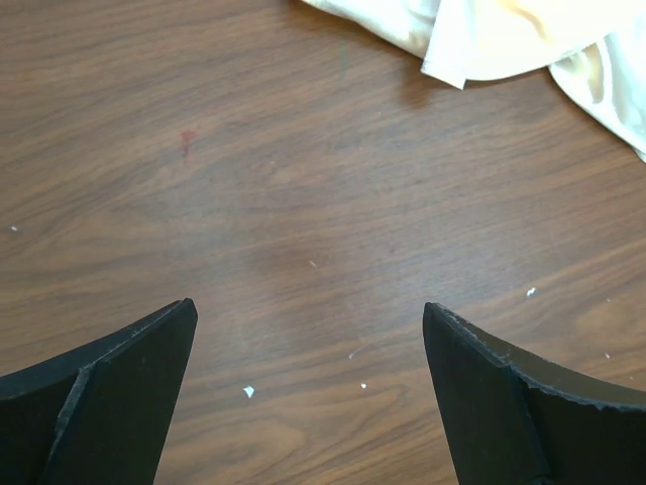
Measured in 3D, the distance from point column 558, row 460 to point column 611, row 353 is 33 cm.
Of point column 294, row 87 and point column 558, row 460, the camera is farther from point column 294, row 87.
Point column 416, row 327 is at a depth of 30 cm.
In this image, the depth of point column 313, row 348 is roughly 30 cm.
